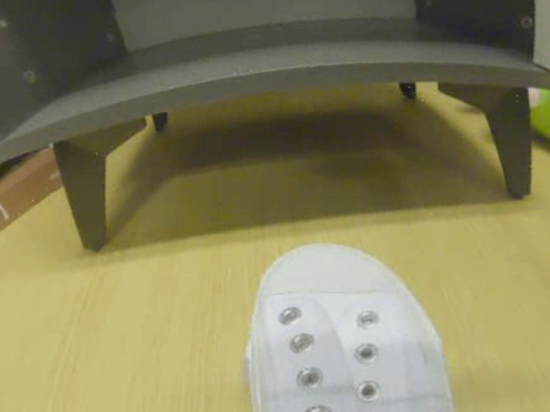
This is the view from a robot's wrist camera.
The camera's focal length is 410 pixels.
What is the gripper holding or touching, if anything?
No gripper fingers are visible, so it isn't clear whether it is holding or touching anything.
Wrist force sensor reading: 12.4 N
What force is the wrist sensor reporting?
12.4 N
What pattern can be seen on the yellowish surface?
It has a fine, streaky wood-grain pattern.
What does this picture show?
A white shoe with metal eyelets and no visible laces sits on a yellowish wood-grain surface in front of a dark grey piece of furniture with angled legs.
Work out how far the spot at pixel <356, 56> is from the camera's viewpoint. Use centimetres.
26 centimetres
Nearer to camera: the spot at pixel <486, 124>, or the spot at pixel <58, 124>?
the spot at pixel <58, 124>
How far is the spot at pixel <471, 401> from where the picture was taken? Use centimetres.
16 centimetres
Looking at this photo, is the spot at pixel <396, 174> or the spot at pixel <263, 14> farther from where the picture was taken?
the spot at pixel <263, 14>
